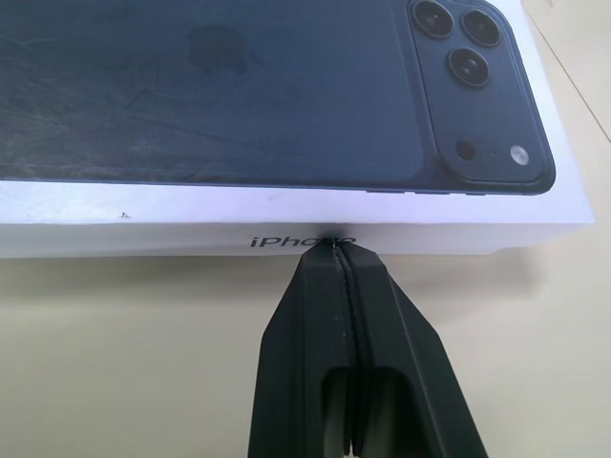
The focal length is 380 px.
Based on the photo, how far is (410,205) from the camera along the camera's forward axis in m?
0.097

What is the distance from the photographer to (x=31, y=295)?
9.6 centimetres

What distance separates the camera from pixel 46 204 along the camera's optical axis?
0.076 m

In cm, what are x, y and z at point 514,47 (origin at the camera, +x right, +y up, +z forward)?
(7.5, 6.4, 13.0)

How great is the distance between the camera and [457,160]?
0.347 ft

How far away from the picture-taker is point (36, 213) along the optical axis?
0.074m

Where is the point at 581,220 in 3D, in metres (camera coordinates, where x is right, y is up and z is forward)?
(0.085, 0.002, 0.112)

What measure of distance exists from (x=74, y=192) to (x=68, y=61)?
1.32 inches

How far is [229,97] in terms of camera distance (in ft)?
0.306

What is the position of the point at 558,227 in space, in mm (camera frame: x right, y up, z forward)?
(78, 0, 113)

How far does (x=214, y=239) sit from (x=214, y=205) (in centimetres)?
1.1

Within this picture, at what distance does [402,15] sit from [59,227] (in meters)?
0.113

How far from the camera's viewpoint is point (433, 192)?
100 mm

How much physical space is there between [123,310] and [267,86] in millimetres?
71

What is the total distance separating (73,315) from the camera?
97 millimetres

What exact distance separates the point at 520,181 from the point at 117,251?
114 mm

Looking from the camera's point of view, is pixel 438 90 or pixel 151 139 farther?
pixel 438 90

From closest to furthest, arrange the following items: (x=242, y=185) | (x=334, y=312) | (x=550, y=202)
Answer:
(x=334, y=312) → (x=242, y=185) → (x=550, y=202)

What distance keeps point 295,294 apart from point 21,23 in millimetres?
91

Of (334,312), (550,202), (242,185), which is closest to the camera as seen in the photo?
(334,312)

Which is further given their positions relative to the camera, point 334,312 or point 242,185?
point 242,185

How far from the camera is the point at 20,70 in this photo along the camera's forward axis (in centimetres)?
8.4
